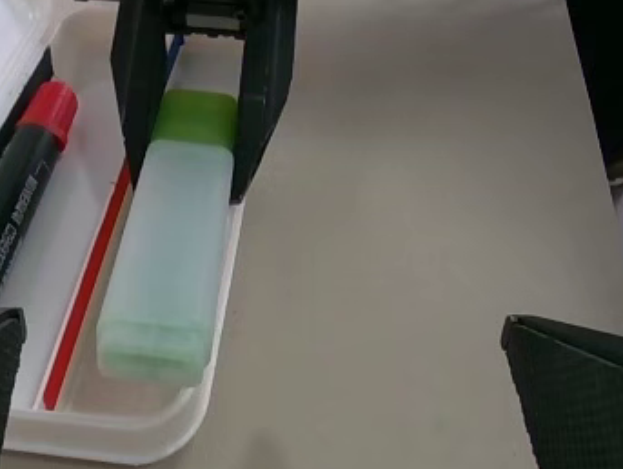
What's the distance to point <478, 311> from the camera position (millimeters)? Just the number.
221

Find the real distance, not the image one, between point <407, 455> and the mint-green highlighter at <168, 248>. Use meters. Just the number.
0.082

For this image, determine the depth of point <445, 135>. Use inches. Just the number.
10.8

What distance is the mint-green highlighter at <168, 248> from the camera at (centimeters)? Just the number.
18.7

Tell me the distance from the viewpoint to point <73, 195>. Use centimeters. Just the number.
23.6

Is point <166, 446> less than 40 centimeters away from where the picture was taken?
Yes

